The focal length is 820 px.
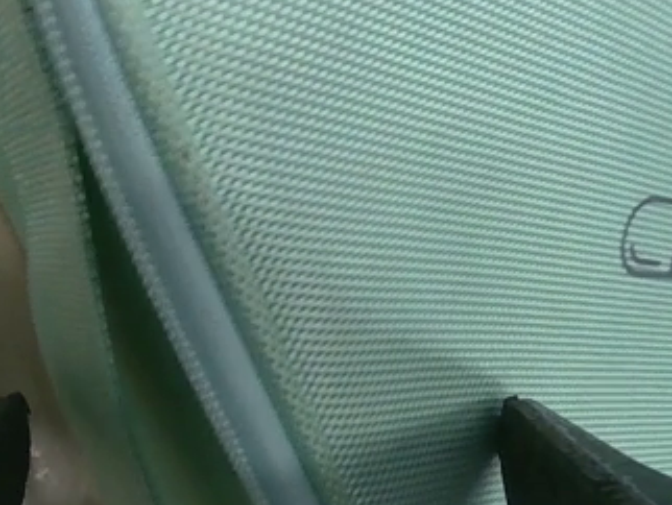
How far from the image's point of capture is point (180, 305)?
0.113 m

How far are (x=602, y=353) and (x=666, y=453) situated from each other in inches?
1.33

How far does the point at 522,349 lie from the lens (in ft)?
0.498

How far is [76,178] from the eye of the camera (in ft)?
0.371

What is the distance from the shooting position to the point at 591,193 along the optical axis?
0.161 m

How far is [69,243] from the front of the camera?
12.2cm

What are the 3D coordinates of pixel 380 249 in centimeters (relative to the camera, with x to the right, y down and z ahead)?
(0.7, 0.0, 13.2)

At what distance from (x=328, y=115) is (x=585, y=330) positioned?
0.072 m

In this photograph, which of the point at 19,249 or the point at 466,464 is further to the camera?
the point at 19,249

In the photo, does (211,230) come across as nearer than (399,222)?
Yes

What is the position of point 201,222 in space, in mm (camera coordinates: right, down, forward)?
(-19, -4, 111)

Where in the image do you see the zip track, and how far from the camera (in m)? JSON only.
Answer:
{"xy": [147, 211], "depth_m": 0.109}

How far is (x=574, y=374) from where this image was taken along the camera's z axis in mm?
161

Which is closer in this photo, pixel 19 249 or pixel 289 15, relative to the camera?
pixel 289 15

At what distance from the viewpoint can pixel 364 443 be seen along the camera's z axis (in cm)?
13.0

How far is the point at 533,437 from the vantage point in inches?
5.02

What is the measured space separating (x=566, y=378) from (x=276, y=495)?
0.219ft

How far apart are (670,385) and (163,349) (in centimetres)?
11.6
